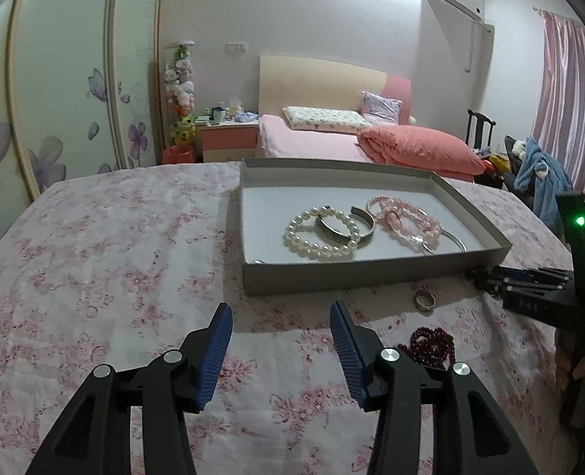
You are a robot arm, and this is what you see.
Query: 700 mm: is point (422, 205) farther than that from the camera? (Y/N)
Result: N
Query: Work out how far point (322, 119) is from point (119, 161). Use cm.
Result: Close to 141.8 cm.
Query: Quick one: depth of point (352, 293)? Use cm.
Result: Approximately 19.9 cm.
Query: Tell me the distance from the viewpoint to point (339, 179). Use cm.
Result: It's 35.3 cm away.
